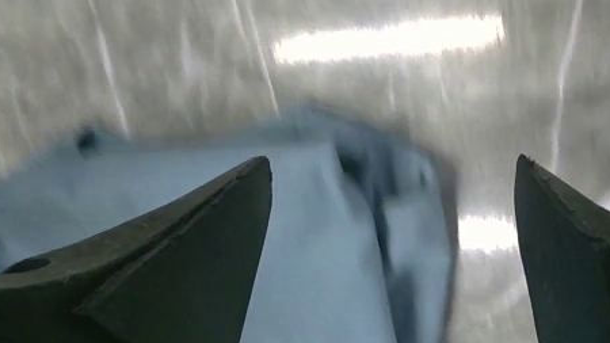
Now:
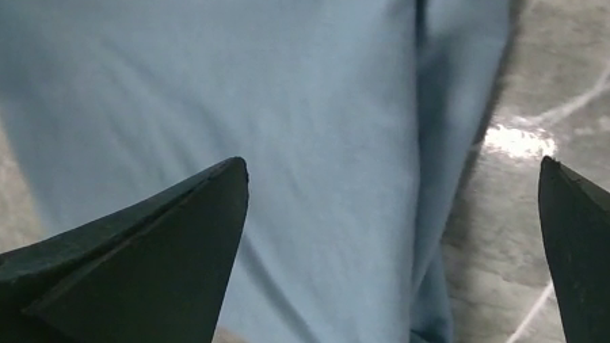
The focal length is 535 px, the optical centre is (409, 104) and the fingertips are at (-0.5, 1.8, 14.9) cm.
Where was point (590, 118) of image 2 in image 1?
[524, 309]
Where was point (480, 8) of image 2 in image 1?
[427, 240]
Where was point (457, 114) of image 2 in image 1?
[424, 320]
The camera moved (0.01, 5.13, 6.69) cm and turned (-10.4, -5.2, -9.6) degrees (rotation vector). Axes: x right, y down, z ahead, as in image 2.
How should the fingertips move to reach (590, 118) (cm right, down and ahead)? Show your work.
Same point in image 1: (524, 309)
Lens distortion: small
With the camera's turn undone = (524, 309) rotated by (10.4, 5.2, 9.6) degrees = (541, 227)
Disparity in y = 227 - 118 = 109 px
Pixels from centre = 227 - 104 = 123 px
Depth = (focal length * move down - pixels from centre * move ahead) / disparity = (535 * 5.13 - 123 * 6.69) / 109 = (2744.55 - 822.87) / 109 = 1921.68 / 109 = 17.6 cm
Right of the camera = (x - centre x) * depth / focal length = (590 - 409) * 17.6 / 535 = 6.0 cm
Down from the camera = (y - centre y) * depth / focal length = (118 - 104) * 17.6 / 535 = 0.5 cm
Offset = (right, down, depth) - fingertips = (6.0, 0.5, 17.6) - (-0.5, 1.8, 14.9) = (6.5, -1.3, 2.7) cm
Would the fingertips close on that exact spot? no
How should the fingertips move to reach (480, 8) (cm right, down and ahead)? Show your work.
Same point in image 1: (427, 240)
Lens distortion: small
With the camera's turn undone = (427, 240) rotated by (10.4, 5.2, 9.6) degrees = (460, 146)
Disparity in y = 146 - 8 = 138 px
Pixels from centre = 146 - 104 = 42 px
Depth = (focal length * move down - pixels from centre * move ahead) / disparity = (535 * 5.13 - 42 * 6.69) / 138 = (2744.55 - 280.98) / 138 = 2463.57 / 138 = 17.9 cm
Right of the camera = (x - centre x) * depth / focal length = (480 - 409) * 17.9 / 535 = 2.4 cm
Down from the camera = (y - centre y) * depth / focal length = (8 - 104) * 17.9 / 535 = -3.2 cm
Offset = (right, down, depth) - fingertips = (2.4, -3.2, 17.9) - (-0.5, 1.8, 14.9) = (2.9, -5.0, 3.0) cm
Would the fingertips close on that exact spot? no
